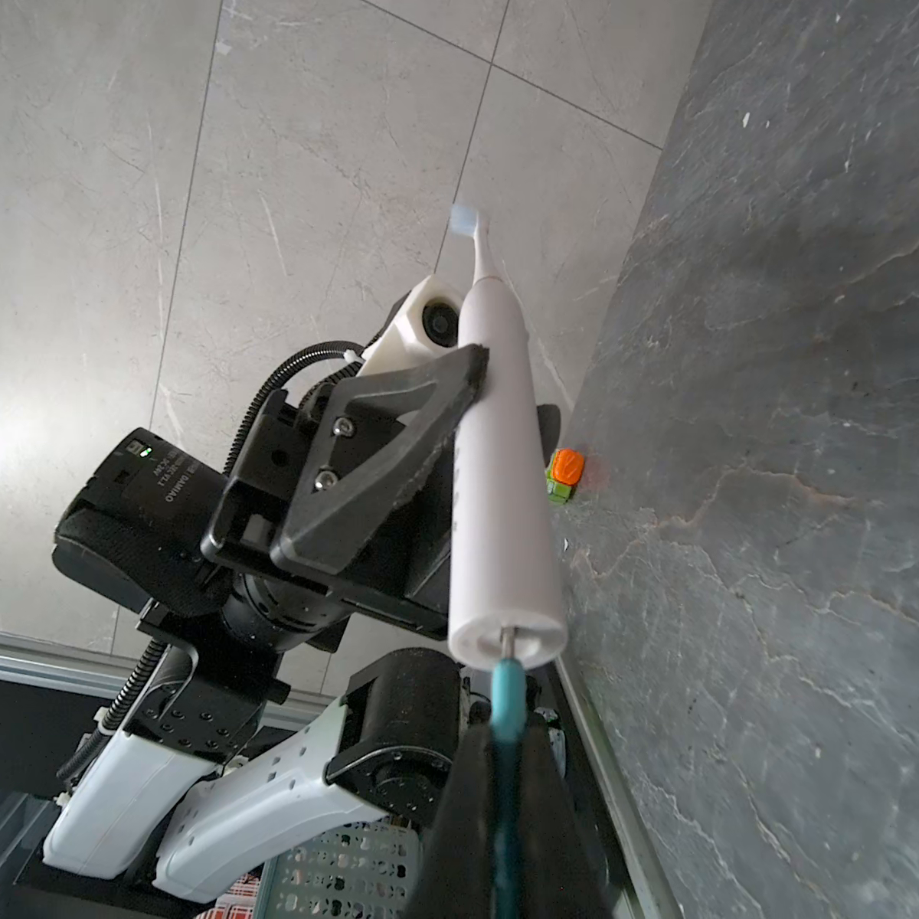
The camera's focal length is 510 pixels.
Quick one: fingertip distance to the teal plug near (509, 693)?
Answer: 1.4 centimeters
